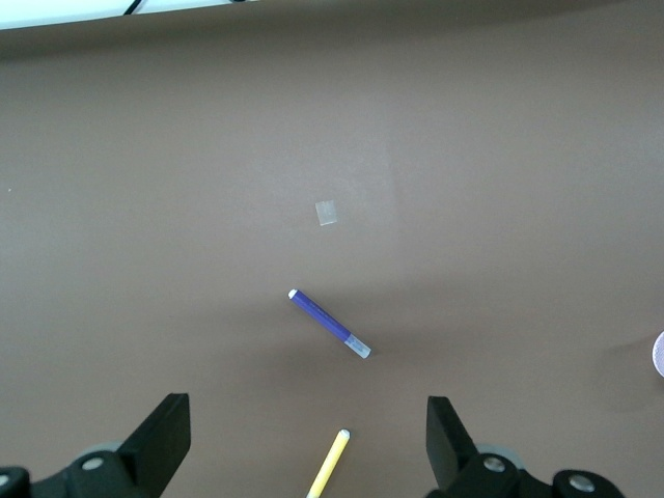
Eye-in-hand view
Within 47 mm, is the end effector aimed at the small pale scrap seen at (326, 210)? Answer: no
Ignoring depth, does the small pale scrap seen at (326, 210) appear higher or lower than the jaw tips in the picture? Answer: higher
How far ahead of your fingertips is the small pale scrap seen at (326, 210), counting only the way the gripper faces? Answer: ~37.6 cm
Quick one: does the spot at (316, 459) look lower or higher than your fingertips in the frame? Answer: lower
